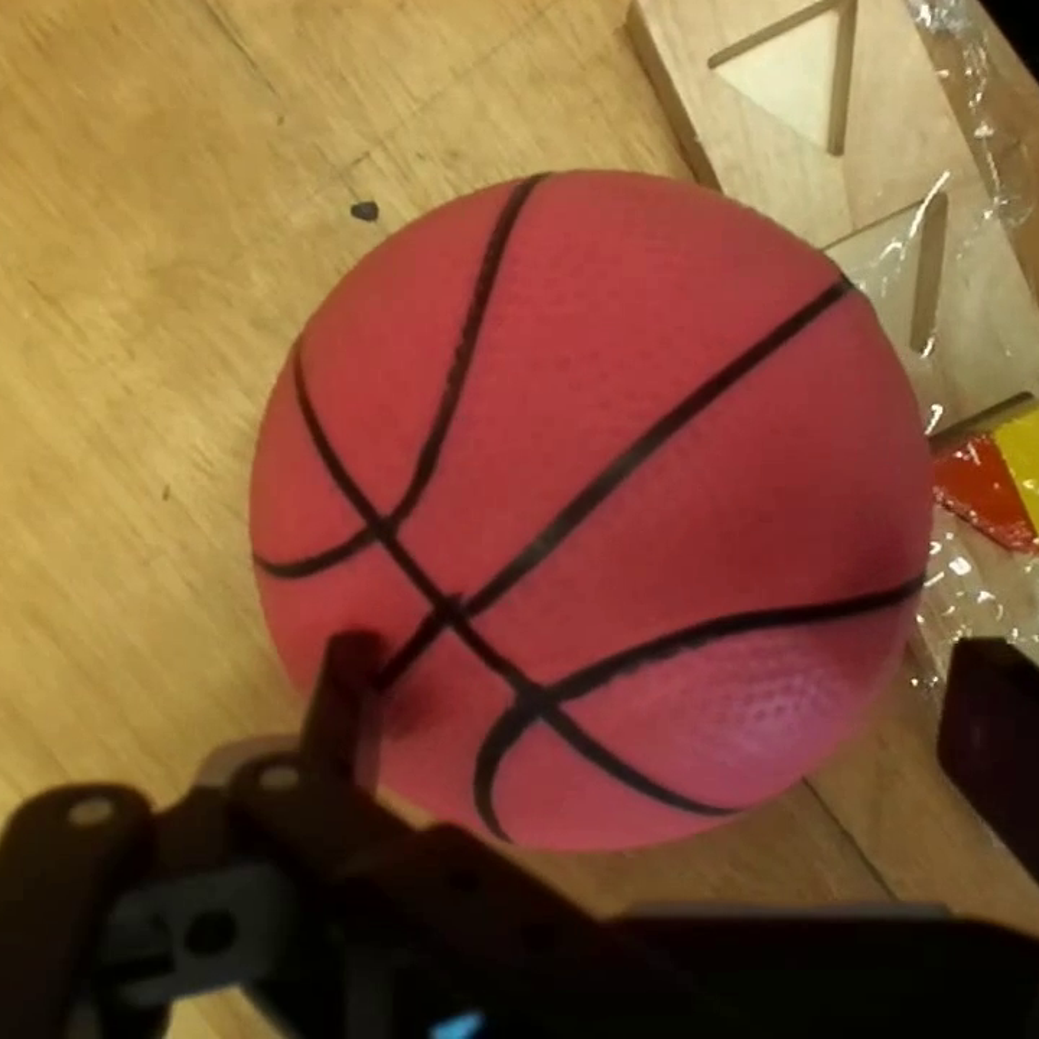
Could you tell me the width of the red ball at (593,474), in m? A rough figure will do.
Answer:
0.11 m.
